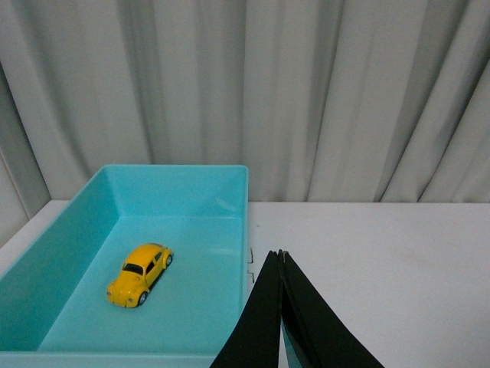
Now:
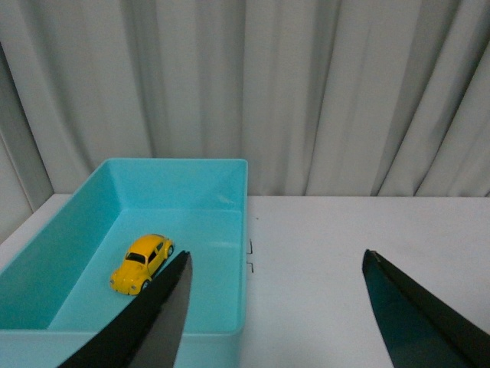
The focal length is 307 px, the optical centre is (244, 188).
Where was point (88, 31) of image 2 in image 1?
[85, 36]
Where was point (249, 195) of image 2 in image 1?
[249, 201]
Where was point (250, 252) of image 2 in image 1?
[251, 261]
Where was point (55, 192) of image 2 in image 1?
[52, 198]
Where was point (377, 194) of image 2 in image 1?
[380, 200]
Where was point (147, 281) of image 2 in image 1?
[145, 293]
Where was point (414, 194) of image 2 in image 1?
[418, 200]
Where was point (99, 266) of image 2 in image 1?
[96, 276]
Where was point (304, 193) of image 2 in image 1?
[306, 199]
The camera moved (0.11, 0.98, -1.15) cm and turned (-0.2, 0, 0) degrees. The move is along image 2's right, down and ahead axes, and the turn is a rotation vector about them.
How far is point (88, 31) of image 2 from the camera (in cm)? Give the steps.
Match in image 1: (85, 36)
Lens distortion: small
With the camera's turn undone = (85, 36) rotated by (0.2, 0, 0) degrees = (85, 35)
Parallax in y = 35 - 31 = 4 px, too small to triangulate
Depth ≈ 43.8 cm
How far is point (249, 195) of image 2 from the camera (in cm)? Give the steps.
Match in image 1: (249, 201)
Lens distortion: small
With the camera's turn undone = (249, 201) rotated by (0.2, 0, 0) degrees = (249, 200)
Parallax in y = 200 - 195 = 5 px, too small to triangulate
Depth ≈ 61.5 cm
